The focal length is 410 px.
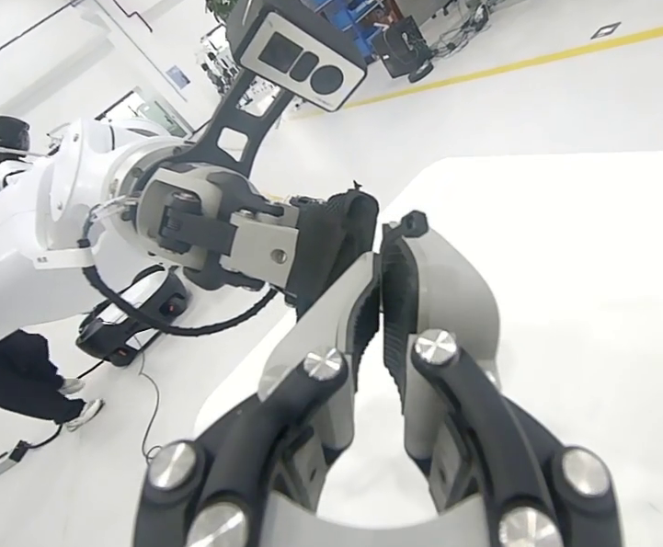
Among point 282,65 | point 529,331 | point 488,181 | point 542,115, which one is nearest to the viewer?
point 282,65

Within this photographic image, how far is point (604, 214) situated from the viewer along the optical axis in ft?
1.297

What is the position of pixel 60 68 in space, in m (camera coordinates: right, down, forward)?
(-3.766, -2.933, 6.131)

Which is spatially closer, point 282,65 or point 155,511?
point 155,511

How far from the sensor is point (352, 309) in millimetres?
100

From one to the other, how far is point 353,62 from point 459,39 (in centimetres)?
395.9

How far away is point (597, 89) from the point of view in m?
1.721

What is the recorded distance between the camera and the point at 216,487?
67 millimetres

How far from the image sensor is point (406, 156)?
2.544 meters

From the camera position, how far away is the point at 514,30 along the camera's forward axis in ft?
9.364

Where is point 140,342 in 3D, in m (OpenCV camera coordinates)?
(-1.261, 0.451, 2.978)

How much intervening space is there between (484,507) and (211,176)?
157 millimetres

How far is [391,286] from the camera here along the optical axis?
4.40 inches

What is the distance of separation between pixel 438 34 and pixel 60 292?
4298 mm

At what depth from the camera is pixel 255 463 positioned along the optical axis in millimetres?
71

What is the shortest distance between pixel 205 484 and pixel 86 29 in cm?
785.4

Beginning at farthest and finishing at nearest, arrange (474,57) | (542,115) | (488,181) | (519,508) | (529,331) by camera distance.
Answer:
(474,57) > (542,115) > (488,181) > (529,331) > (519,508)

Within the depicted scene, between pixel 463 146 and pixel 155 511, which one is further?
pixel 463 146

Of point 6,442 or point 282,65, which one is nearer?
point 282,65

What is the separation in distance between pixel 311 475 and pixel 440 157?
7.817 ft

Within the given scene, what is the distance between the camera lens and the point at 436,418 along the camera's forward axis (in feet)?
0.279

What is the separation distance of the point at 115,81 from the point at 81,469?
591.7 centimetres

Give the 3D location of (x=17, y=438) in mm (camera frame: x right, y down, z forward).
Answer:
(-2130, 1121, 3210)
